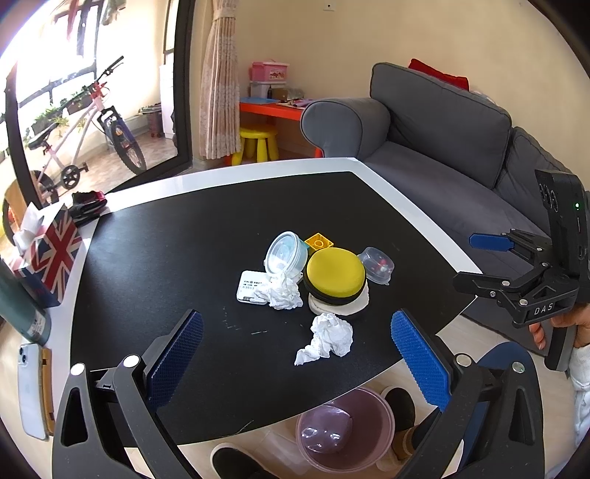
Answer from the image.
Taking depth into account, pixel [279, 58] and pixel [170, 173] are 118.3 cm apart.
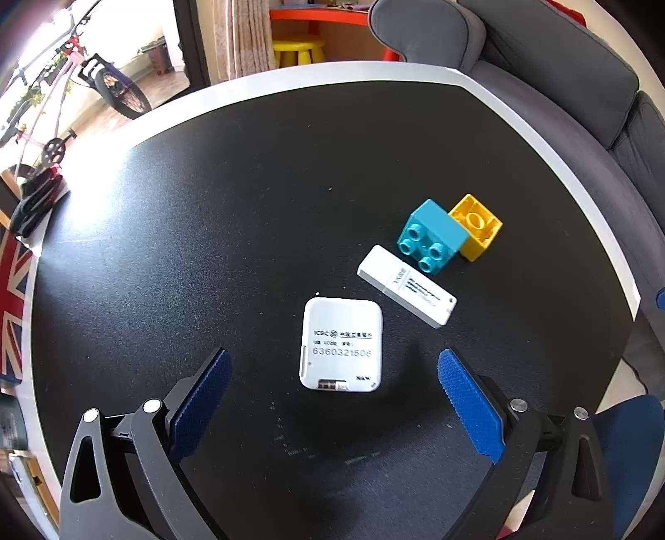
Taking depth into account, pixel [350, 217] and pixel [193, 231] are 10.8 cm apart.
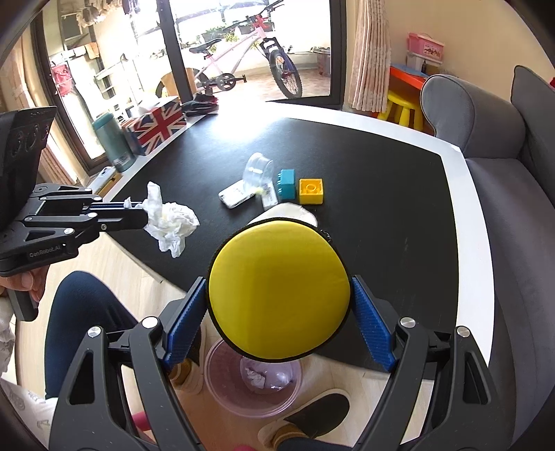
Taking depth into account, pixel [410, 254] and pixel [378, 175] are 15.4 cm apart.
